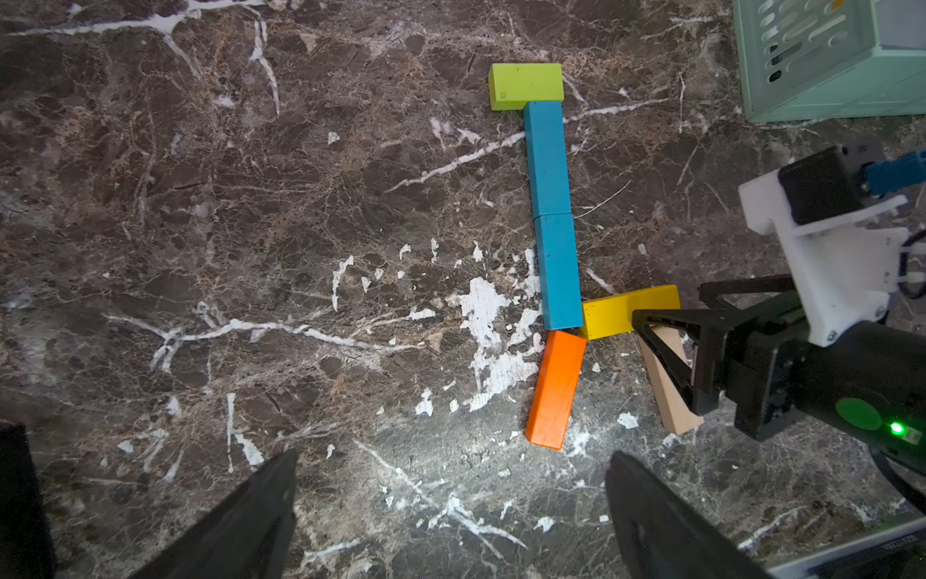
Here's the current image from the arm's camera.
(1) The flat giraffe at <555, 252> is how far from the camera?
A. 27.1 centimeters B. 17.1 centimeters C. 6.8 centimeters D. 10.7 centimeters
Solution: A
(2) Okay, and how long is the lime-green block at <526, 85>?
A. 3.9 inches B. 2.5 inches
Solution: B
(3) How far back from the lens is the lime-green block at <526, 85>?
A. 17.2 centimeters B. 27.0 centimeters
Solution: B
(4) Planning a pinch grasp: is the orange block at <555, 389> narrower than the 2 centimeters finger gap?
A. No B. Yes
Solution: A
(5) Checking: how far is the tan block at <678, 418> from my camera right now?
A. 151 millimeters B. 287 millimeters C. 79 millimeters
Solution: B
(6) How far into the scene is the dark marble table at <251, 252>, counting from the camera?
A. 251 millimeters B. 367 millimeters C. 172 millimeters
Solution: A
